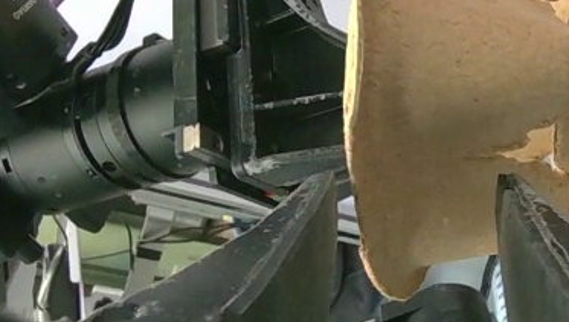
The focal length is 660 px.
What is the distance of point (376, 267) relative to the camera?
15.6cm

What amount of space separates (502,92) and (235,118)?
0.129 meters

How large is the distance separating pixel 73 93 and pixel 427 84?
7.54 inches

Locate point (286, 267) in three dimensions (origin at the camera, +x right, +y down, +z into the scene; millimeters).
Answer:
(1, 15, 95)

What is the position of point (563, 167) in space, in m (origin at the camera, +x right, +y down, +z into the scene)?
(0.065, 0.002, 0.145)

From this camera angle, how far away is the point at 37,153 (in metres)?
0.292

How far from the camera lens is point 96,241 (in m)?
0.786

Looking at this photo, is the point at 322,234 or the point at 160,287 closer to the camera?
the point at 160,287

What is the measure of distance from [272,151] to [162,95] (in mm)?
52

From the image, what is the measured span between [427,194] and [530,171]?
2.5 cm

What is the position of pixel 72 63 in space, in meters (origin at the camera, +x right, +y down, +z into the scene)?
(-0.086, -0.041, 0.296)

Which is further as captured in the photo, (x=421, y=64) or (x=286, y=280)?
(x=421, y=64)

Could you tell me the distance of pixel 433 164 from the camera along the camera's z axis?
0.464 feet

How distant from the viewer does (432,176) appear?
0.471 feet

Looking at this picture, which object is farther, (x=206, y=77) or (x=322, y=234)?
(x=206, y=77)

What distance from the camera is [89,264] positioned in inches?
30.97

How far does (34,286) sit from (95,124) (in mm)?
436

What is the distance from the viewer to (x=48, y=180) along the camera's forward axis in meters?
0.298

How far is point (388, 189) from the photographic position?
0.144 m

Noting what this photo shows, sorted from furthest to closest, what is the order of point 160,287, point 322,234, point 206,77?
point 206,77 → point 322,234 → point 160,287

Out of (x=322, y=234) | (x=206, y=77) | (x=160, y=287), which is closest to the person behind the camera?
(x=160, y=287)

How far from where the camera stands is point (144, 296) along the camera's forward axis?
0.088 meters

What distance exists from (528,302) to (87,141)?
223 mm
